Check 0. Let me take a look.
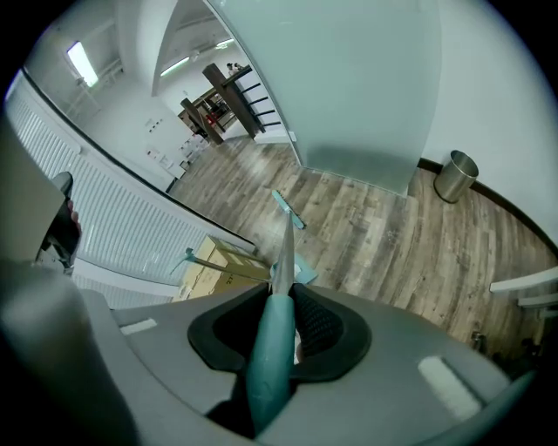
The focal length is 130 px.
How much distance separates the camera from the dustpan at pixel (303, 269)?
Close to 80.9 cm.
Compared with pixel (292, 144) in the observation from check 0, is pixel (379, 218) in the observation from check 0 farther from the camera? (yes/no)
No.
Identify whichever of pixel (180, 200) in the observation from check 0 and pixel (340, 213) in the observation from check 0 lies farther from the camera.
Probably pixel (180, 200) in the observation from check 0.
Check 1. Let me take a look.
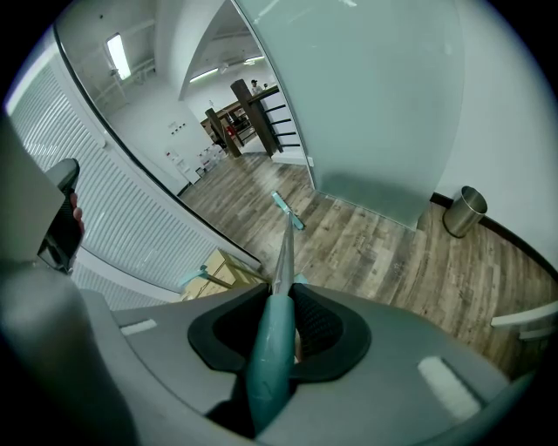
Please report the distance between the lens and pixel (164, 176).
273.0 cm or so.
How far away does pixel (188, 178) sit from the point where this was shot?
Looks like 319.8 cm.
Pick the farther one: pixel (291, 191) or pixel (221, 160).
That would be pixel (221, 160).
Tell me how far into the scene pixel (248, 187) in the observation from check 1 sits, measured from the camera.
I'd estimate 182.1 cm.
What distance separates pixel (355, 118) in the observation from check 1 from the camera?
Close to 50.8 cm.
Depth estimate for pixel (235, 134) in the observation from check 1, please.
289.2 cm.
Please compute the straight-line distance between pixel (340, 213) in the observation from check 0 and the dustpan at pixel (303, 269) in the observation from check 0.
Roughly 45.7 cm.
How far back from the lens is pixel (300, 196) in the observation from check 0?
107.9 cm or so.
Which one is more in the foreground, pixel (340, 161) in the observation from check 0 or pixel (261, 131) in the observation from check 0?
Going with pixel (340, 161) in the observation from check 0.
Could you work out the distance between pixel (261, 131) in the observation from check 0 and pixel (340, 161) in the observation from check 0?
It comes to 145.1 cm.
